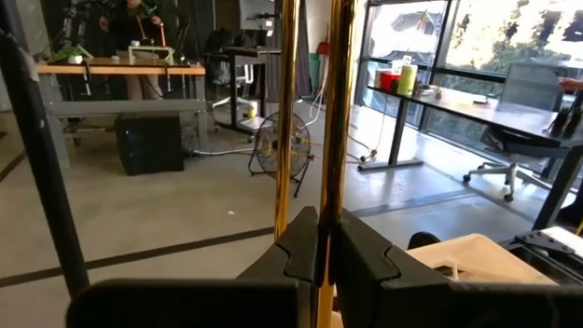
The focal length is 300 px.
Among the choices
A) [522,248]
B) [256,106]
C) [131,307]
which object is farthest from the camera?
[256,106]

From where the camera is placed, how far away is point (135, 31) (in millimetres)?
2922

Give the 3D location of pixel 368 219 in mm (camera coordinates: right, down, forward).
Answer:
(541, 389, 2103)

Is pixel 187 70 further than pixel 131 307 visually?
Yes

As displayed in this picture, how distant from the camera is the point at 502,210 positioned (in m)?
2.323

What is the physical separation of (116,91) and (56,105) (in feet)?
1.434

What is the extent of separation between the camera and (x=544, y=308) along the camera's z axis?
0.112 feet

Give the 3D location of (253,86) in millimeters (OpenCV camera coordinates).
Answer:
(-511, -1039, 4047)

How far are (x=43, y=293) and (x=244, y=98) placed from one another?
2926 millimetres

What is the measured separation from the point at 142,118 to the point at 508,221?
2.866m

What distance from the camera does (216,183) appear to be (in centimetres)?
246.3

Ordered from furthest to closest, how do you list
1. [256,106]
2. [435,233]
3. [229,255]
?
[256,106] > [435,233] > [229,255]

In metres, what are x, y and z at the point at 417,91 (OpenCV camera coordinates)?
(0.969, -0.556, 2.314)

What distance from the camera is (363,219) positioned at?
210.0cm

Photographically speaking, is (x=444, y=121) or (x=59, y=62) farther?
(x=444, y=121)

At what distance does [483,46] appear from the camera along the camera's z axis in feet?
10.827

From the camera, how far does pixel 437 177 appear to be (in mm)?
2822

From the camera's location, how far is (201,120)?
289.2 centimetres

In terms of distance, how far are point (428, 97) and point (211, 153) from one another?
196.8 cm

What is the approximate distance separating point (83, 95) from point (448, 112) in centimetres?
278.5

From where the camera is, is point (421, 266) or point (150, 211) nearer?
point (421, 266)

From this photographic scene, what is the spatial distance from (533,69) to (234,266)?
277.0 centimetres

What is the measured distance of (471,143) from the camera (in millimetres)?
3462
